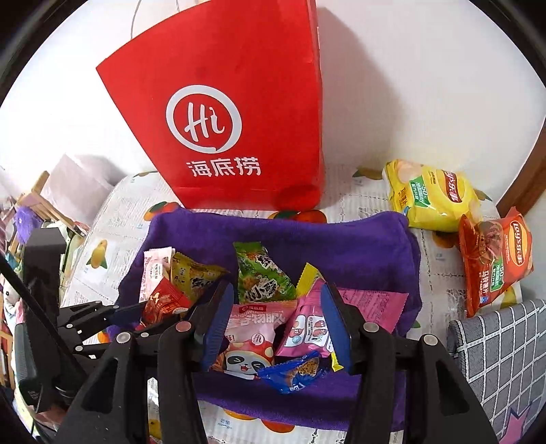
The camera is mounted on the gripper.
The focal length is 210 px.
Q: Of the two, the spot at pixel (336,338) and the spot at pixel (264,335), which is closest to the camera? Answer in a sentence.
A: Between the spot at pixel (336,338) and the spot at pixel (264,335), the one that comes first in depth is the spot at pixel (336,338).
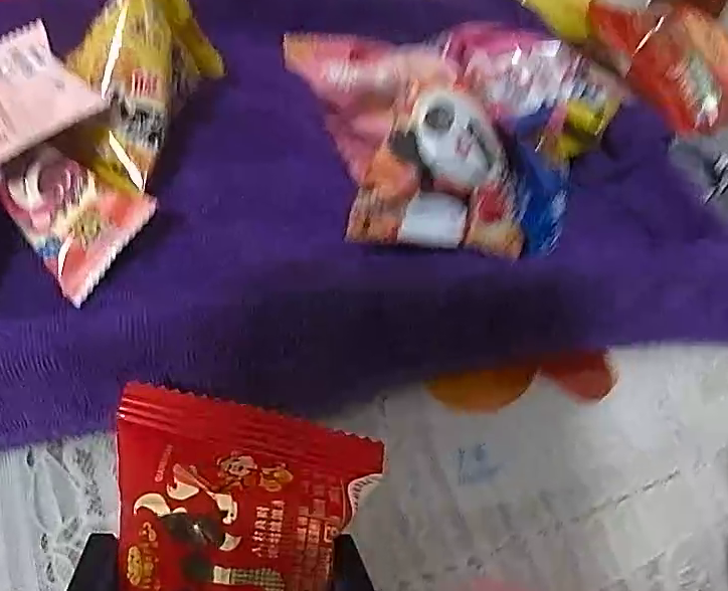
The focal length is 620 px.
Q: Of the two, the spot at pixel (429,202) and the spot at pixel (620,51), which is closest to the camera? Answer in a sentence.
A: Between the spot at pixel (429,202) and the spot at pixel (620,51), the one that comes first in depth is the spot at pixel (429,202).
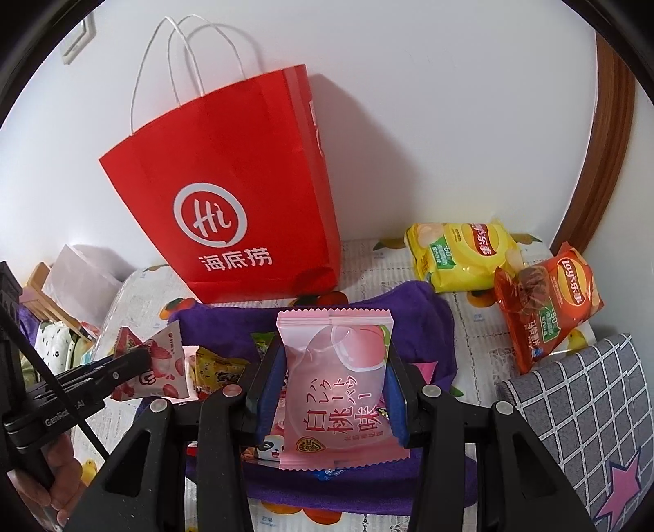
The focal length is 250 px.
Q: Of the two, the spot at pixel (442,112) and the spot at pixel (521,391), which is closest to the camera? Answer in a sentence.
A: Between the spot at pixel (442,112) and the spot at pixel (521,391), the one that comes first in depth is the spot at pixel (521,391).
